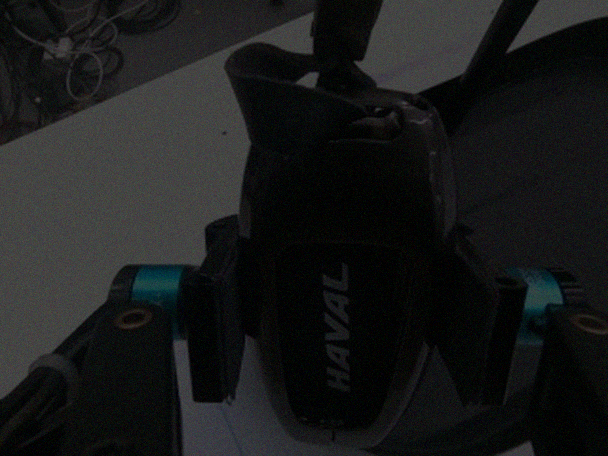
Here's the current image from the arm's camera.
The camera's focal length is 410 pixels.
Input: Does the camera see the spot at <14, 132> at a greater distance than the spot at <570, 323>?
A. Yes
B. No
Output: A
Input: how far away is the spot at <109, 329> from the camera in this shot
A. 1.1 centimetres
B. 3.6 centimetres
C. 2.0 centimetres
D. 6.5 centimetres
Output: D
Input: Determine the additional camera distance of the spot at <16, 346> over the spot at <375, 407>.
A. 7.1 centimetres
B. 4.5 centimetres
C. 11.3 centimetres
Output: C
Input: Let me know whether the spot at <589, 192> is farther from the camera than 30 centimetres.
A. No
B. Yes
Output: A
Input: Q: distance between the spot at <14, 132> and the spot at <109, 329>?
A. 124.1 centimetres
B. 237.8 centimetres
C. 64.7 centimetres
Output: A
